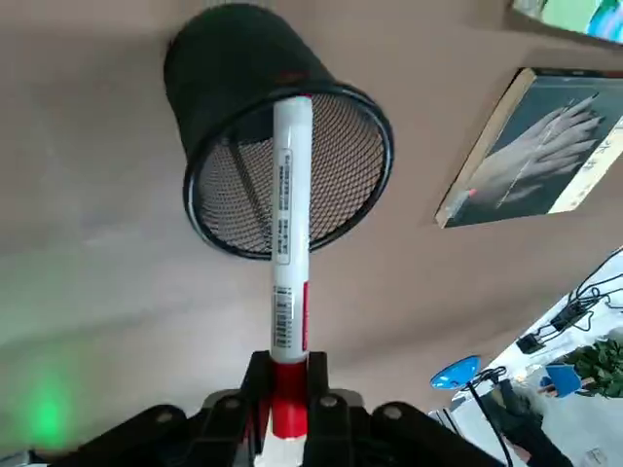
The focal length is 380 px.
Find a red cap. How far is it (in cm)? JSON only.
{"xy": [288, 396], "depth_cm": 13.8}
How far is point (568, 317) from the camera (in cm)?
97.8
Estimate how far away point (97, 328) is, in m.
0.331
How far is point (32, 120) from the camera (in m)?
0.192
